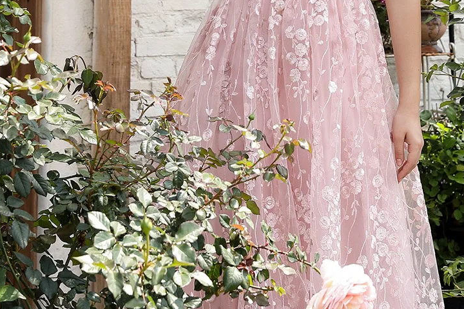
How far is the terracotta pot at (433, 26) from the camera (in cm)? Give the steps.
Edge pixels: (430, 9), (430, 47)
Real size ≈ 13.6 cm
Size in the image = 47 - 9 = 38 px
Focal length ≈ 1210 px
Distance from the camera = focal length * real size / size in the image = 1210 * 13.6 / 38 = 433.1 cm
